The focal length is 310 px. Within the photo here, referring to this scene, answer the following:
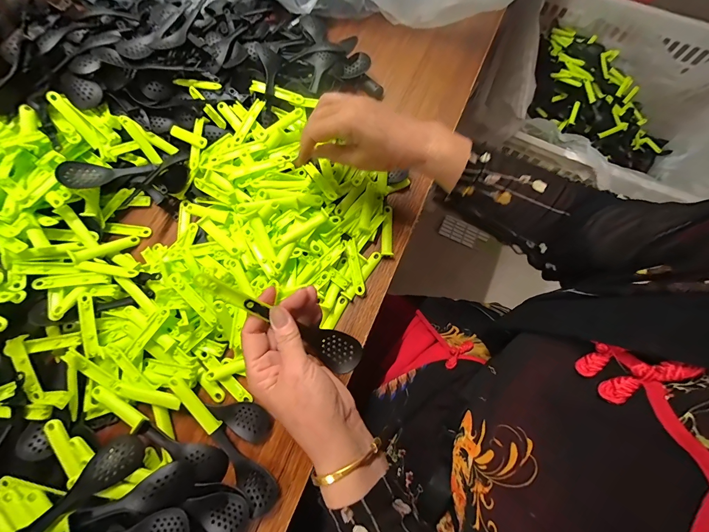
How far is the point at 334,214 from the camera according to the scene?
426mm

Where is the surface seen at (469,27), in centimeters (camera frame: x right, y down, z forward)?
(19.6, -40.5, 53.4)

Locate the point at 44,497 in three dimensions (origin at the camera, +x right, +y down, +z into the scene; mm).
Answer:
(-313, 234, 318)

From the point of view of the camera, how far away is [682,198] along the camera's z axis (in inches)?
29.90

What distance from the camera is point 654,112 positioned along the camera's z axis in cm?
114.6

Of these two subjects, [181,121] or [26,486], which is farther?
[181,121]

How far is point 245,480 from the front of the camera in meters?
0.351

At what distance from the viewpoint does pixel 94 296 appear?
38.6cm

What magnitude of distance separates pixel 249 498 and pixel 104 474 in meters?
0.144

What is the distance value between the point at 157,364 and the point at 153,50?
41.2 cm

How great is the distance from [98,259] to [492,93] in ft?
2.984

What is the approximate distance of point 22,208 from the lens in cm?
37.7

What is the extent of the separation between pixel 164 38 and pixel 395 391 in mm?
597

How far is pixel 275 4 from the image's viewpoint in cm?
53.6

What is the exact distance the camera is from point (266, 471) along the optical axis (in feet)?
1.163

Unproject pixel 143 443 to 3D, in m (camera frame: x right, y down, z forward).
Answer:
(-0.230, 0.193, 0.342)

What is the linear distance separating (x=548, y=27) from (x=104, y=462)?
1.492m

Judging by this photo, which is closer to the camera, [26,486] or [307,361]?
[307,361]

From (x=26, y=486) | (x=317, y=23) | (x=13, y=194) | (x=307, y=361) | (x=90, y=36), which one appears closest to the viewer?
(x=307, y=361)

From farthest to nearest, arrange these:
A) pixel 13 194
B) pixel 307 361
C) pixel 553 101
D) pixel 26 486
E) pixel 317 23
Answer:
pixel 553 101
pixel 317 23
pixel 13 194
pixel 26 486
pixel 307 361

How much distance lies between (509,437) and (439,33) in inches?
23.69

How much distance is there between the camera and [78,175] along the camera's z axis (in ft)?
1.305

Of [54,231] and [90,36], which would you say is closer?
[54,231]
